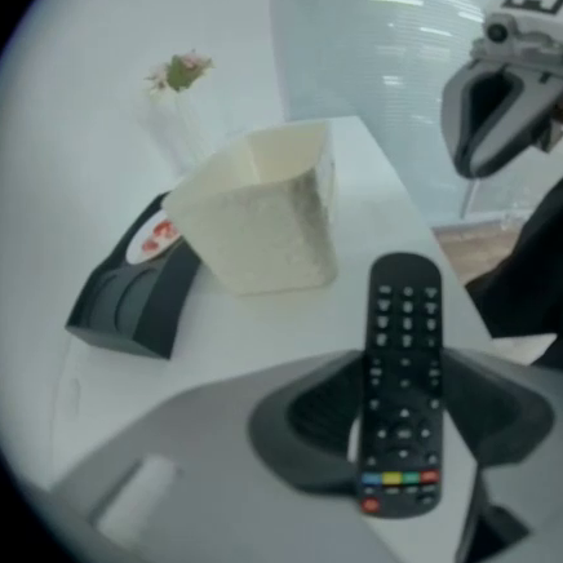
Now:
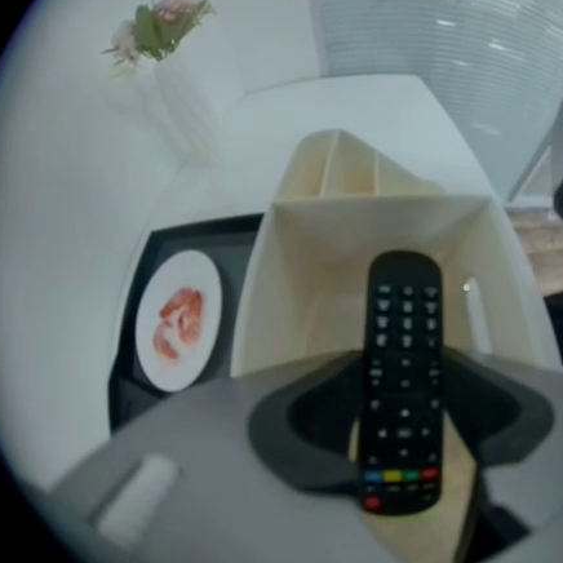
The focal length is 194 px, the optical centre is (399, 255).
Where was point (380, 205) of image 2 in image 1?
[284, 130]
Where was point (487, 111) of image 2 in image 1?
[420, 140]
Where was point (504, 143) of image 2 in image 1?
[441, 165]
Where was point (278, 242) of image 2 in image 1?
[243, 145]
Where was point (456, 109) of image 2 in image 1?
[394, 140]
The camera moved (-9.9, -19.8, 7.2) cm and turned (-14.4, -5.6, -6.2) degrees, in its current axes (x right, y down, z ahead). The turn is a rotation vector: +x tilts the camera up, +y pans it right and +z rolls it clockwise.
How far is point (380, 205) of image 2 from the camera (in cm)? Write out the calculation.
Same point in image 1: (284, 130)
Lens distortion: too large to triangulate
Depth ≈ 9.8 cm
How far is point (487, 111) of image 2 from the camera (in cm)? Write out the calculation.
Same point in image 1: (420, 140)
Lens distortion: too large to triangulate
Depth ≈ 67.9 cm
